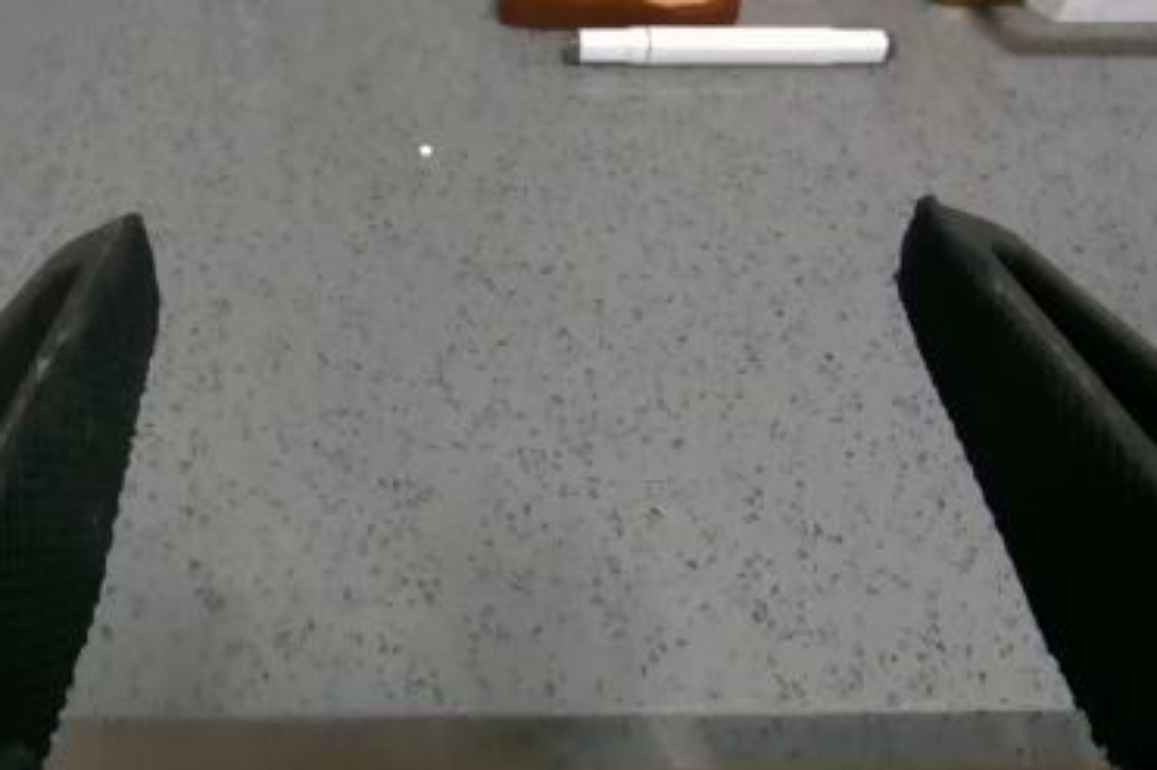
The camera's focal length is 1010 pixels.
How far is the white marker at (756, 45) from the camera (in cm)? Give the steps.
Actual span ≈ 14.6 cm
Endpoints: (572, 45), (890, 45)
Apparent span = 890 - 572 = 318 px
Distance = focal length * actual span / apparent span = 1010 * 14.6 / 318 = 46.4 cm
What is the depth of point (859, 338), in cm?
34.9
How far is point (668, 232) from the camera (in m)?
0.39
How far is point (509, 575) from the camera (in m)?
0.29
